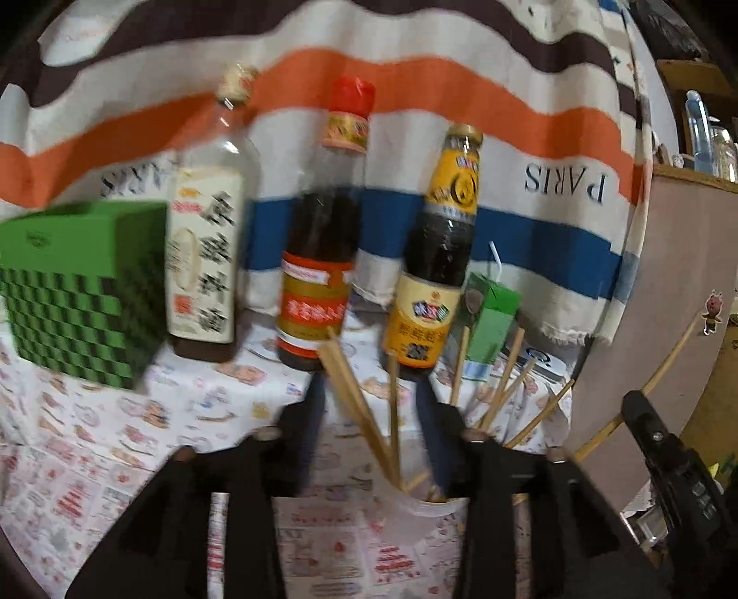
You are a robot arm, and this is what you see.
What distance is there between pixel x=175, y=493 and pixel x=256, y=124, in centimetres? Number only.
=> 25.9
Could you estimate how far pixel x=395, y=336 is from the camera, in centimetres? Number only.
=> 27.2
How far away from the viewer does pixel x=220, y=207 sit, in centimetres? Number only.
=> 18.2
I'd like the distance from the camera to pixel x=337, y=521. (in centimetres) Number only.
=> 24.1
